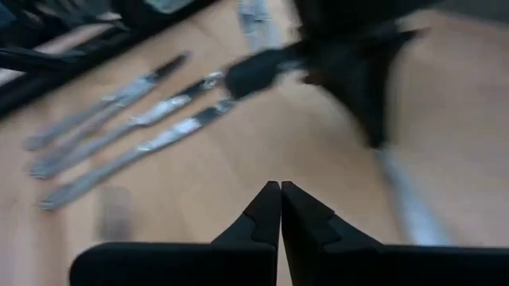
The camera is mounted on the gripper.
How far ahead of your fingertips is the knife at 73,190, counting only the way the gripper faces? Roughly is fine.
12 cm
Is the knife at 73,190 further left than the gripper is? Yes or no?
yes
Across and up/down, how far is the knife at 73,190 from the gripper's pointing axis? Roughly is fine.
left: 19 cm / down: 7 cm
